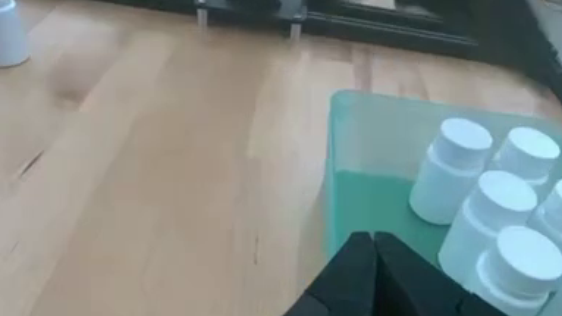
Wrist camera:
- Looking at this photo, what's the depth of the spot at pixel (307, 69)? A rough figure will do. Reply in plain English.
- Approximately 0.49 m.
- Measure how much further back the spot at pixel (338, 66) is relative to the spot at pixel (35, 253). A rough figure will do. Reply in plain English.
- 0.23 m behind.
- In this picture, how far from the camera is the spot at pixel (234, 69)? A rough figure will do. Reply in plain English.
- 0.48 m.
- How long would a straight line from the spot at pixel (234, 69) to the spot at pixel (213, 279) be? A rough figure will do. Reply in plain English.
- roughly 0.25 m
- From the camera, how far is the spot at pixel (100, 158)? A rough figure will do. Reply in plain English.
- It's about 0.35 m away.
